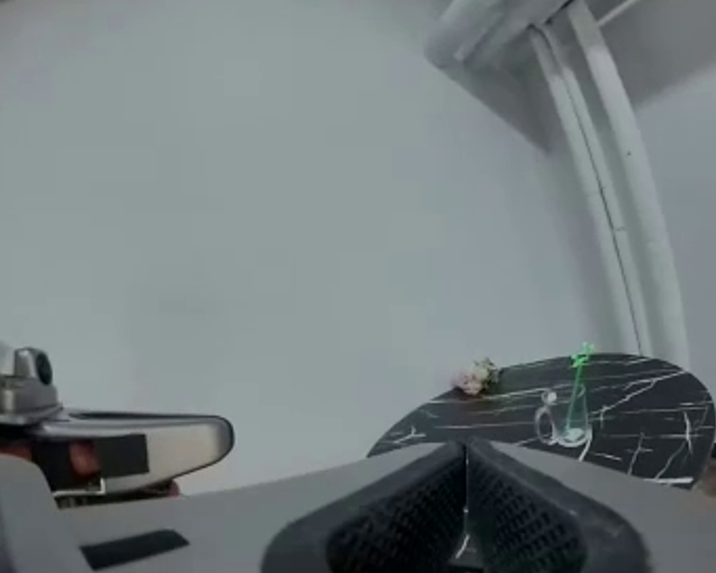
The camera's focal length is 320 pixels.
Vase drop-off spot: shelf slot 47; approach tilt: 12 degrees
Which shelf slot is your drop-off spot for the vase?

The vase drop-off spot is shelf slot 47.

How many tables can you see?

One

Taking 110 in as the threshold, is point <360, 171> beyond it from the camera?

nope

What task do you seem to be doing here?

Handling a green stem in a glass

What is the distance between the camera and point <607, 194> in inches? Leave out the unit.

35.2

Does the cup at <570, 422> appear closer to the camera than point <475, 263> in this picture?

yep

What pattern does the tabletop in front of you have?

White marble-like streaks on black

